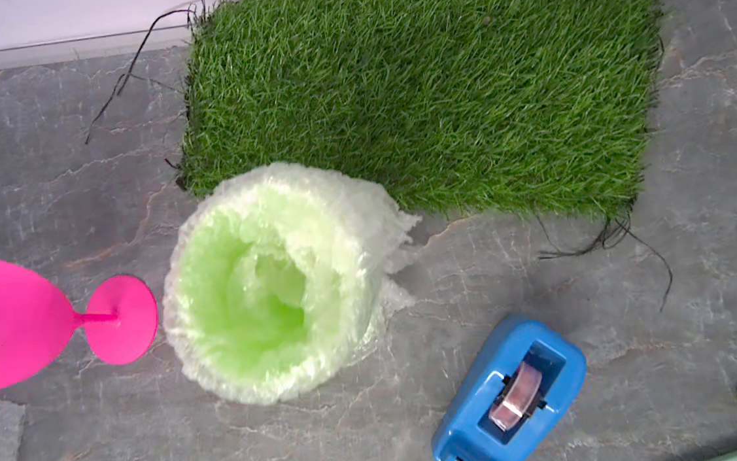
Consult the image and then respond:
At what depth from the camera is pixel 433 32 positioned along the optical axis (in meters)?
0.340

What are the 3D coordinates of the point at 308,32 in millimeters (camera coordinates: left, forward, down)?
(46, 348, -137)

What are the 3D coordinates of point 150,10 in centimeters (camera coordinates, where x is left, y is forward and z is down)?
(20.5, 42.5, -19.0)

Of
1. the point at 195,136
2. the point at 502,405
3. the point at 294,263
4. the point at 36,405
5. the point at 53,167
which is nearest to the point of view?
the point at 294,263

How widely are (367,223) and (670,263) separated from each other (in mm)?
257

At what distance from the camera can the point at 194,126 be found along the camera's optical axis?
0.340 meters

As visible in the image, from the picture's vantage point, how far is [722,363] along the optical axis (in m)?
0.310

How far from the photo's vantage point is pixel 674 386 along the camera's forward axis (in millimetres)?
311

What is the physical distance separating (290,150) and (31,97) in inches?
12.34

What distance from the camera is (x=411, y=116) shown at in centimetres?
32.9

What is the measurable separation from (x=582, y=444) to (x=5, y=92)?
613 millimetres

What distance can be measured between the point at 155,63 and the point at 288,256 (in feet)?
1.009

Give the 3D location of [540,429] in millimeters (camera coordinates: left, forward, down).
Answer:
(-111, 279, 120)

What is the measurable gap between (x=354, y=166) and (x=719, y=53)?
27.7 centimetres

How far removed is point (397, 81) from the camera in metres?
0.336

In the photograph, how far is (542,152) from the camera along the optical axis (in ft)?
1.039

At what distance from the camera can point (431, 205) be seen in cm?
33.8

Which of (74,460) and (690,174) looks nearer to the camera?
(690,174)

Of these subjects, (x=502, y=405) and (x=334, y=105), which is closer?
(x=502, y=405)

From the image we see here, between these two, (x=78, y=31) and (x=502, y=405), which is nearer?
(x=502, y=405)

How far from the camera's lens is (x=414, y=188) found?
32.8 cm

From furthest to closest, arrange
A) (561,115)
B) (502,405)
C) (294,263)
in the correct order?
1. (561,115)
2. (502,405)
3. (294,263)

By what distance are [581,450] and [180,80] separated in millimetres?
442
